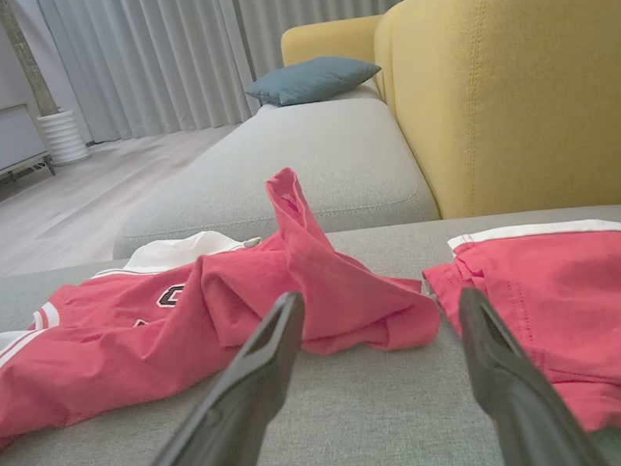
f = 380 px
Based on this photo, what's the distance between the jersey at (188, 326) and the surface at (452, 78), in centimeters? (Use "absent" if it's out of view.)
approximately 46.2 cm
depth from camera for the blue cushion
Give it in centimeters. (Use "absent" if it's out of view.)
approximately 165.9 cm
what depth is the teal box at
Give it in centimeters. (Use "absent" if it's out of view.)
absent
